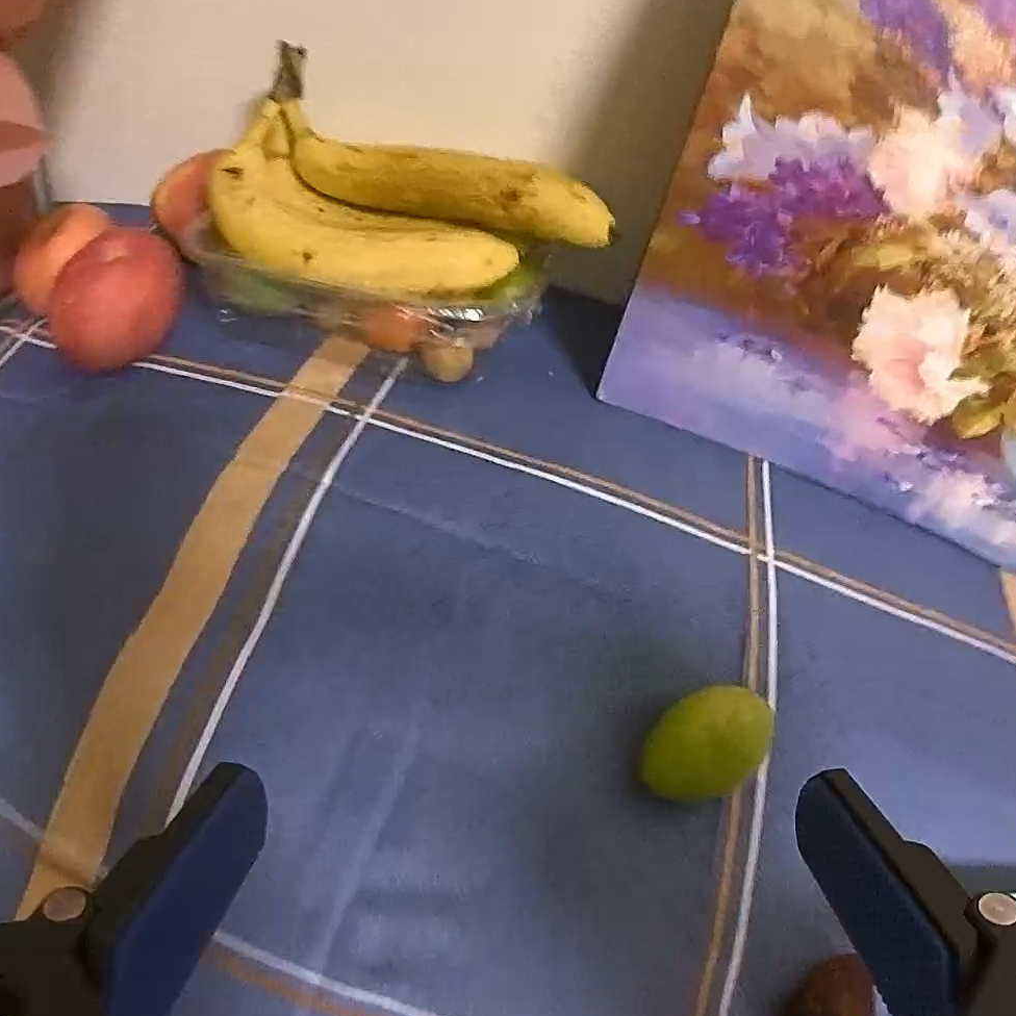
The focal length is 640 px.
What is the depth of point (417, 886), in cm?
18.8
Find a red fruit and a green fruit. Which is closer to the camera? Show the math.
Red fruit: at (119, 287), depth: about 24.0 cm
Green fruit: at (709, 742), depth: about 20.4 cm
Comparison: 20.4 < 24.0
Closer: green fruit
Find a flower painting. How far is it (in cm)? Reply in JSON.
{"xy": [986, 254], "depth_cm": 22.1}
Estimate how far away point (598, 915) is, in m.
0.194
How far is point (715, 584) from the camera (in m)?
0.275
